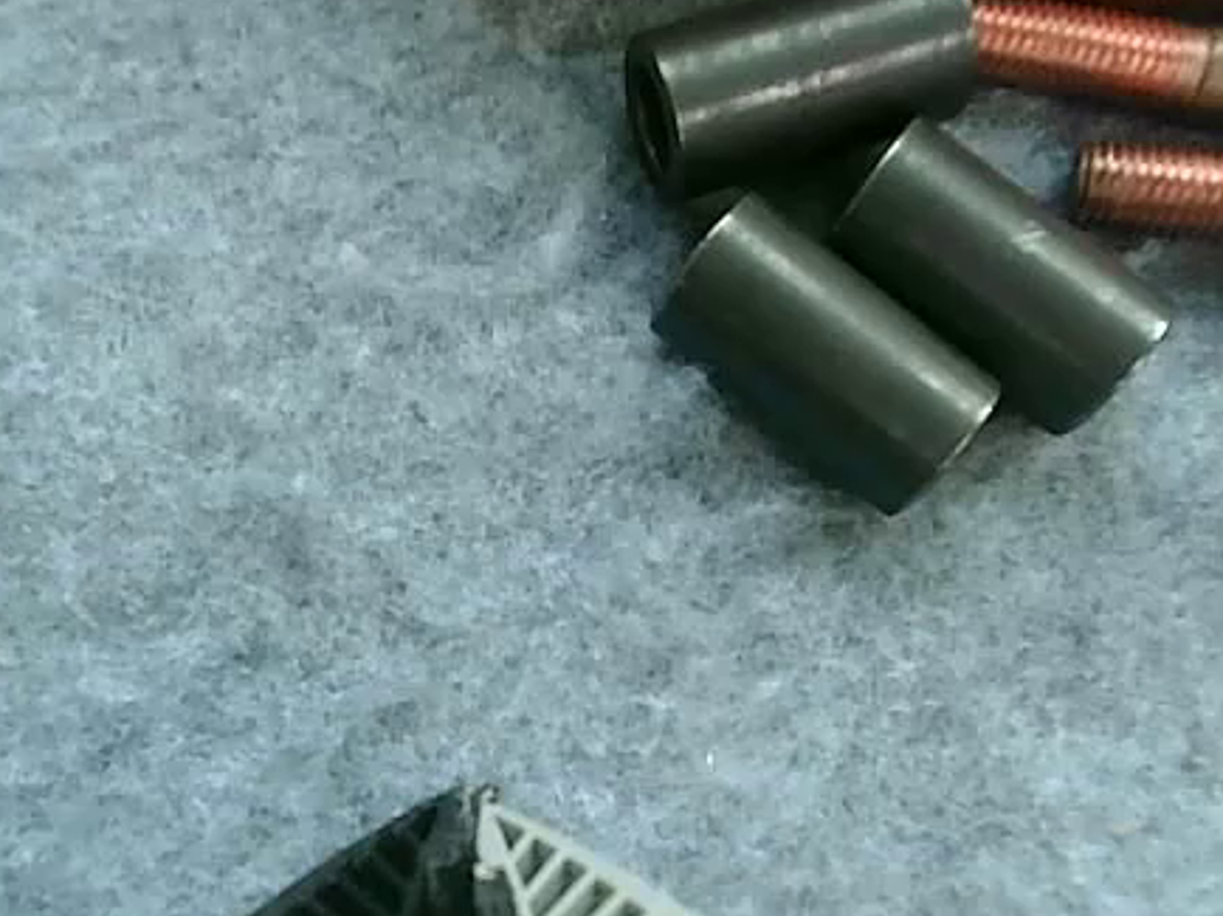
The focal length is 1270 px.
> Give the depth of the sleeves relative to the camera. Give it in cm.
13.4 cm
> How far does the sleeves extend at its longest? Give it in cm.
3.4 cm
